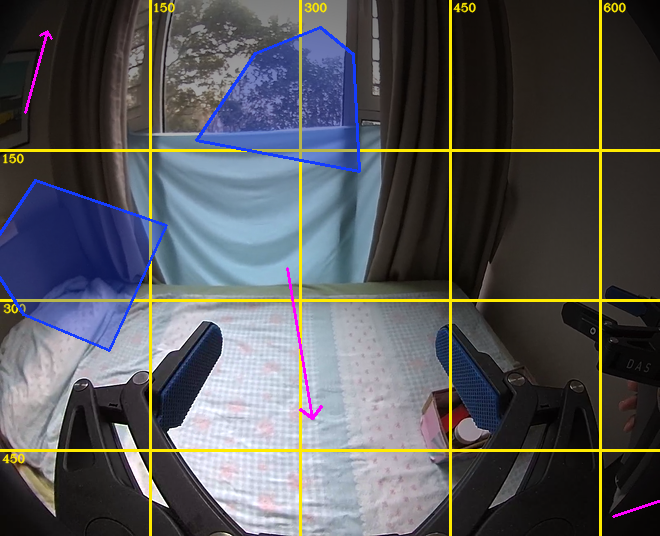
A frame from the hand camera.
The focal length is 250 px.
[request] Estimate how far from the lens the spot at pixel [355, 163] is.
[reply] 1.061 m
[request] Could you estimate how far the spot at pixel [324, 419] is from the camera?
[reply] 0.536 m
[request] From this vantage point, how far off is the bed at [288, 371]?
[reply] 0.666 m
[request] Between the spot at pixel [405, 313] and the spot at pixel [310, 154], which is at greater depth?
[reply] the spot at pixel [310, 154]
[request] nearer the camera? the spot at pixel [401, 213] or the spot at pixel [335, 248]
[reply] the spot at pixel [401, 213]
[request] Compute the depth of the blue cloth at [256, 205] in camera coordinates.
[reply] 1.100 m
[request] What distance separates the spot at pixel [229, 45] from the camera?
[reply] 0.790 m
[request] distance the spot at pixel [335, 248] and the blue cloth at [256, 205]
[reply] 0.424 m
